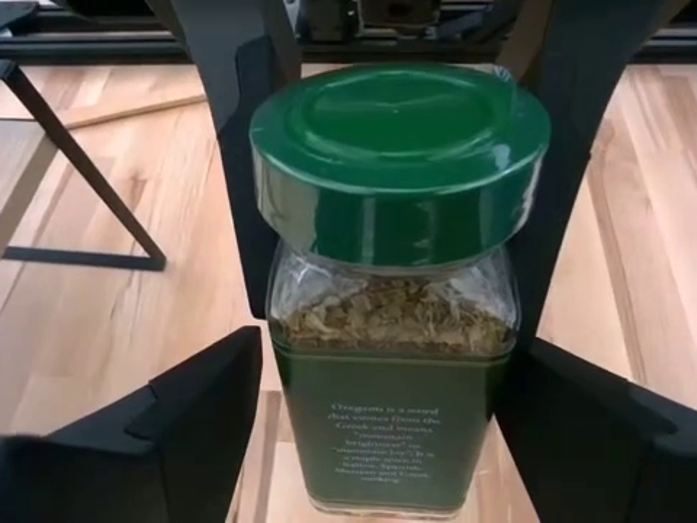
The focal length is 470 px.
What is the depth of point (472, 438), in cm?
9.3
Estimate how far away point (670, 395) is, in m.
0.290
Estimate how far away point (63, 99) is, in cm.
45.9
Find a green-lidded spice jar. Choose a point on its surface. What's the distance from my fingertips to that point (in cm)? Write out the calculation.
Where the fingertips would meet: at (377, 348), depth ≈ 11.0 cm
Green-lidded spice jar: at (398, 146), depth ≈ 6.5 cm
Forward = object depth − fingertip depth = 6.5 − 11.0 = -4.5 cm
Right of the fingertips ≈ -0.1 cm
Down from the fingertips ≈ -3.6 cm
Straight-line distance = √(forward² + right² + down²) = √((-4.5)² + (-0.1)² + (-3.6)²) = 5.8 cm
